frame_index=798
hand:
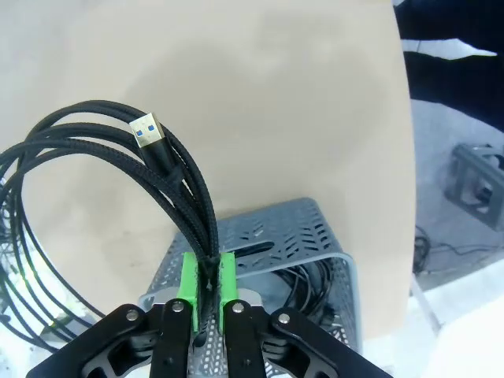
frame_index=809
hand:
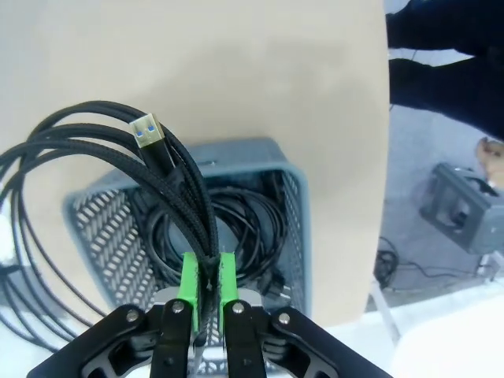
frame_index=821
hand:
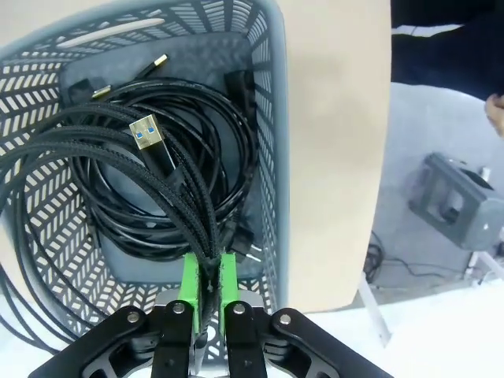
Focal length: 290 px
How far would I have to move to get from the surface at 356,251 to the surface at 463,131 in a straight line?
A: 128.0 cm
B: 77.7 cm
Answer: A: 128.0 cm
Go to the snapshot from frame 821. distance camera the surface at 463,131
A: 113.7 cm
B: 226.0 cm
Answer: A: 113.7 cm
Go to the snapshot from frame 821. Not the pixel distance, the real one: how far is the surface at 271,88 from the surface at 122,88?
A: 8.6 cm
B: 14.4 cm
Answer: B: 14.4 cm
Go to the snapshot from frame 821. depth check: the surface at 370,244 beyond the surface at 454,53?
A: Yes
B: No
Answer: A: Yes
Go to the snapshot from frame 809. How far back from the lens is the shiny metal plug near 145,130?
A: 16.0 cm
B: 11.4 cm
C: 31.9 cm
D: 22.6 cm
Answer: B: 11.4 cm
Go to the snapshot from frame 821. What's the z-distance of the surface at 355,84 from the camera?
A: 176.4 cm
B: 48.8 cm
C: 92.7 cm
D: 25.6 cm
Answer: D: 25.6 cm
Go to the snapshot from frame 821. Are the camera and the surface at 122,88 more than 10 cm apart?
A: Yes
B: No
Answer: A: Yes
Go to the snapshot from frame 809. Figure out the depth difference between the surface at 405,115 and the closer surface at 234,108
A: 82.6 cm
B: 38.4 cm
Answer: A: 82.6 cm
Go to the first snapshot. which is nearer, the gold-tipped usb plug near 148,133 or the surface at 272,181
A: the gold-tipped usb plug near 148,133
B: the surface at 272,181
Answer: A: the gold-tipped usb plug near 148,133
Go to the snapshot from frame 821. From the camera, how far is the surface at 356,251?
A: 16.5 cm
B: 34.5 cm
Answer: B: 34.5 cm
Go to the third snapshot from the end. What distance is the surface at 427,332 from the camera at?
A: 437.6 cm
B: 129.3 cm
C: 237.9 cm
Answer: B: 129.3 cm
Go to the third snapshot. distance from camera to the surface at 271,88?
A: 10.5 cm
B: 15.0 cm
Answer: B: 15.0 cm
